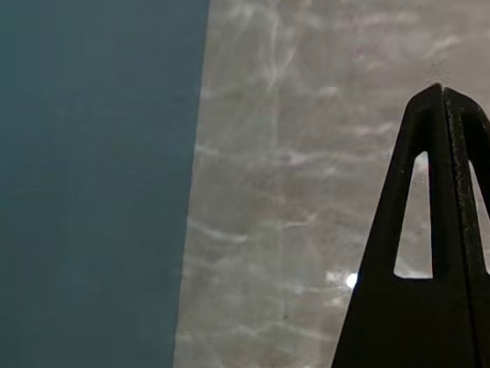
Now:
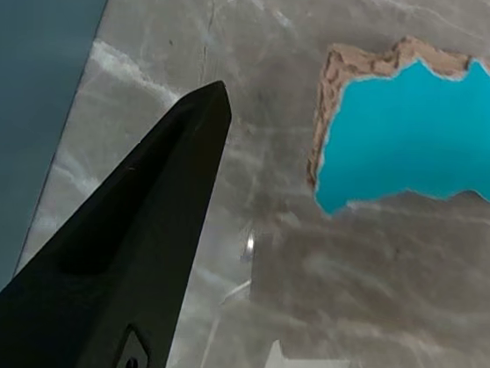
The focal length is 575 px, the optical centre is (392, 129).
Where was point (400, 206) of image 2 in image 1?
out of view
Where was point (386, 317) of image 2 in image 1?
[385, 6]
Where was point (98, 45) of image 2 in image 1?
out of view
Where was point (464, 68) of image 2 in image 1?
out of view
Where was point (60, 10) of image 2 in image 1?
out of view
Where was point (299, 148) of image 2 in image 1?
out of view
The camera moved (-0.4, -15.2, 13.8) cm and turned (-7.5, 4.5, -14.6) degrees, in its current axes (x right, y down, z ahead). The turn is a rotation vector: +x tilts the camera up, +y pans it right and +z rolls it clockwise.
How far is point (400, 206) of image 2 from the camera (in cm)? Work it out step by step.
Same point in image 1: out of view, so can't triangulate
Depth by eye ≈ 15.3 cm
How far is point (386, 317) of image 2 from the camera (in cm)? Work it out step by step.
Same point in image 1: (385, 6)
Lens distortion: small
Corrected for the turn = (385, 6) rotated by (7.5, -4.5, 14.6) degrees = (381, -79)
Disparity in y = -79 - 317 = -396 px
Pixels from centre = -79 - 129 = -208 px
Depth = (focal length × move down - pixels from centre × move ahead) / disparity = (575 × (-15.2) - (-208) × 13.8) / (-396) = (-8740 - (-2870.4)) / (-396) = -5869.6 / (-396) = 14.8 cm
